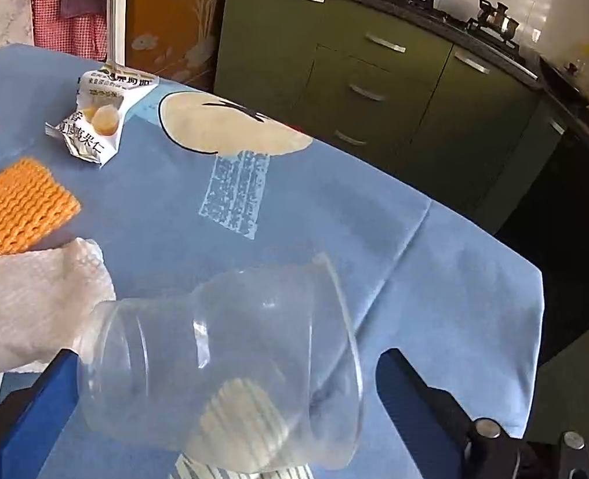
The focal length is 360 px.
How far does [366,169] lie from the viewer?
24.7 centimetres

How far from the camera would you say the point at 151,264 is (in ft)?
0.576

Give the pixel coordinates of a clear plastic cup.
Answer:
(226, 373)

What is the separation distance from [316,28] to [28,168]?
1280 millimetres

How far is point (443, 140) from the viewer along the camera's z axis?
1.305m

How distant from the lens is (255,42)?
127.2 centimetres

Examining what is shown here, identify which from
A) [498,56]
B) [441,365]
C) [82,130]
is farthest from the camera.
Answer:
[498,56]

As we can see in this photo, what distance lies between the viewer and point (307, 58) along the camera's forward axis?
126.2 centimetres

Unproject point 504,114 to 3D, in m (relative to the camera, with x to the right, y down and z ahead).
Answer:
(0.830, -0.474, 1.140)

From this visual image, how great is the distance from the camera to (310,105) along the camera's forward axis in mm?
1391

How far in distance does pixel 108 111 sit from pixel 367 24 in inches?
47.66

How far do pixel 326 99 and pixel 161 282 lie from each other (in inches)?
52.61

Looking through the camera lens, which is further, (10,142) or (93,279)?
(10,142)

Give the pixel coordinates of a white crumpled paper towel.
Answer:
(0, 310)

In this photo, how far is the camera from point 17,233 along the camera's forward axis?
0.141 m

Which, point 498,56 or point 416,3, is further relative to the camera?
point 416,3

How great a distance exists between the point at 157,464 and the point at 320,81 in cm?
140.3

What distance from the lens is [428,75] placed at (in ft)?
3.822

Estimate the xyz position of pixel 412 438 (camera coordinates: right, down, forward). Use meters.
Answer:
(0.035, 0.054, 0.085)
